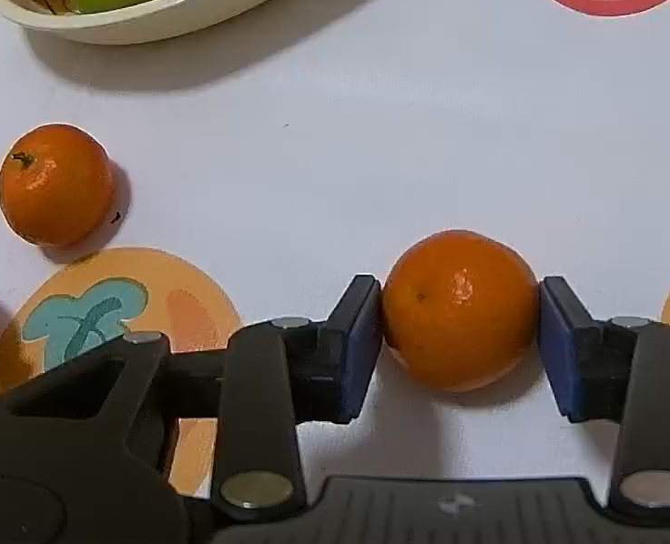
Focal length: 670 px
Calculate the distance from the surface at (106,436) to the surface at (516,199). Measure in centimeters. 14.1 centimeters
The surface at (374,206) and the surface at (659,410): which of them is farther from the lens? the surface at (374,206)
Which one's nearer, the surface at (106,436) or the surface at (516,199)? the surface at (106,436)
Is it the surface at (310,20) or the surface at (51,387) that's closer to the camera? the surface at (51,387)
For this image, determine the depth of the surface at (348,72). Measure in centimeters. 21.6 centimeters
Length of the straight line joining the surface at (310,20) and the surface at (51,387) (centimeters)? 18.0 centimeters
